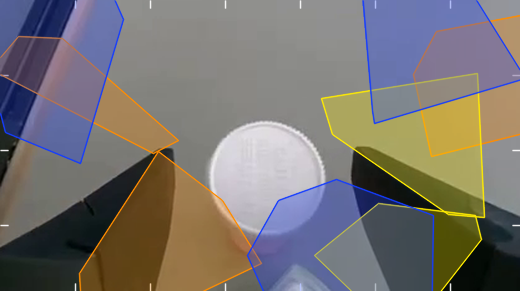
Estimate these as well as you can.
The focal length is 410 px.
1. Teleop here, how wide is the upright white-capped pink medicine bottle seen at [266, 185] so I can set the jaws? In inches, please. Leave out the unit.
1.1
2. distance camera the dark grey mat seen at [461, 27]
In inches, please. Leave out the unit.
7.0
